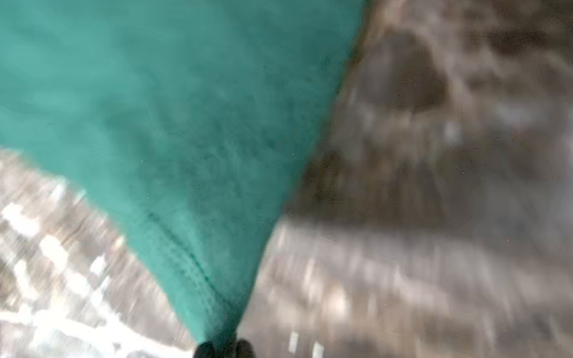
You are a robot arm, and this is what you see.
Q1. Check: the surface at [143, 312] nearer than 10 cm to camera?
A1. No

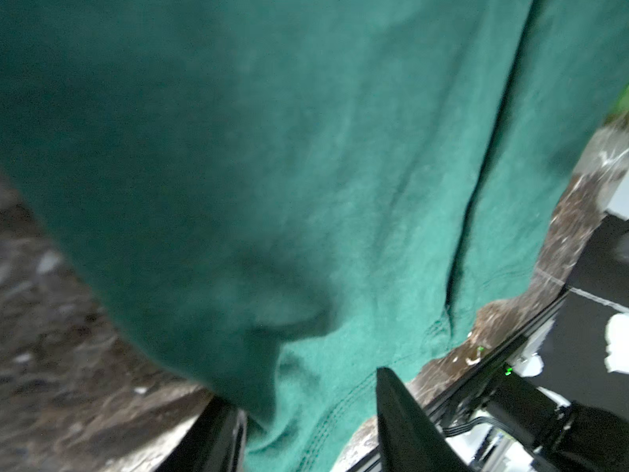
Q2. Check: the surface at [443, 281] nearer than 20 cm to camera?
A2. Yes

